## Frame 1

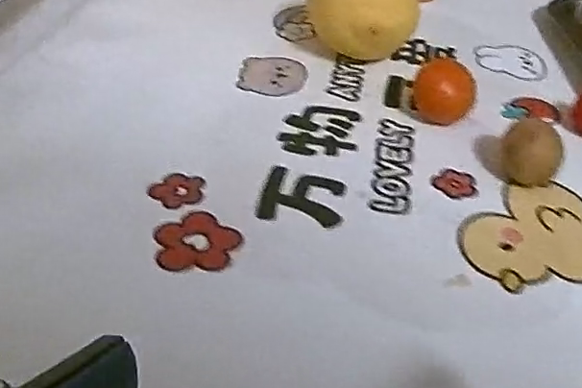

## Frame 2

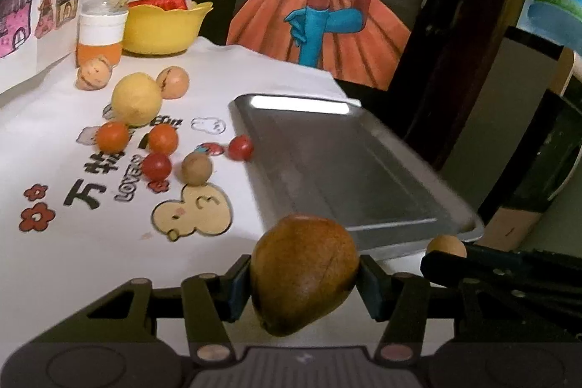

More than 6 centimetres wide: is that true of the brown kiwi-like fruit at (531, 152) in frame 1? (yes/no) no
